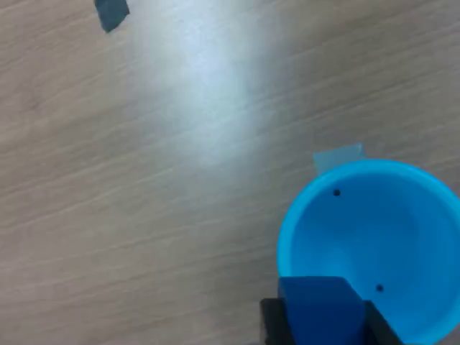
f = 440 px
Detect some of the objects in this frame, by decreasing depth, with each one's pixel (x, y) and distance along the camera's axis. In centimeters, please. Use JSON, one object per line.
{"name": "clear tape piece", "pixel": [324, 161], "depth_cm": 30.4}
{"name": "light blue bowl", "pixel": [391, 229], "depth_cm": 29.0}

